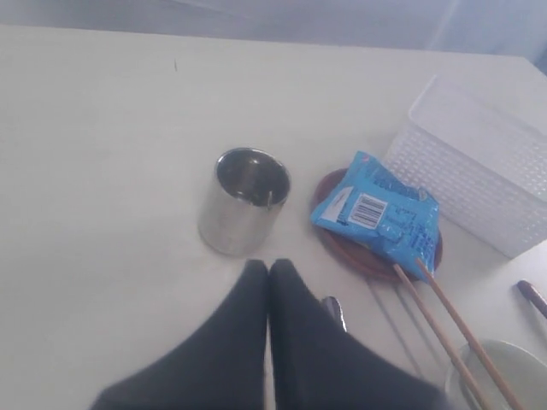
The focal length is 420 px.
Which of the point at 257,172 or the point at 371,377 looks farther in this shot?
the point at 257,172

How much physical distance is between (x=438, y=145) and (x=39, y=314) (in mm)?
412

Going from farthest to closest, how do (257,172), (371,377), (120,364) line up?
1. (257,172)
2. (120,364)
3. (371,377)

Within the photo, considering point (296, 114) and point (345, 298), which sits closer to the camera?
point (345, 298)

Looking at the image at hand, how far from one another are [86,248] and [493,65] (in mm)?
885

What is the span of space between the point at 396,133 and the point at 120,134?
384 mm

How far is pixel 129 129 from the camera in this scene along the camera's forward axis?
1.574 ft

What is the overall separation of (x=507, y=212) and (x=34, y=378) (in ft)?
1.54

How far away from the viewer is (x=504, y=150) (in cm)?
57.0

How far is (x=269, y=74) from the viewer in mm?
643

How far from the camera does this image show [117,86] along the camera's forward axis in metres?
0.53

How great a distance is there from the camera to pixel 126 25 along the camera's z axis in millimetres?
752

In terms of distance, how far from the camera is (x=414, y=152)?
0.49 metres

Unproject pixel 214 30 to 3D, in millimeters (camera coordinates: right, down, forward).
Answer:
(-113, -313, 847)

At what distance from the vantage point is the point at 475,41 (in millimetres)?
1200

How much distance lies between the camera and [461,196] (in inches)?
19.26

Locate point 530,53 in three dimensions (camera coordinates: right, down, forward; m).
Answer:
(0.802, -0.414, 1.319)

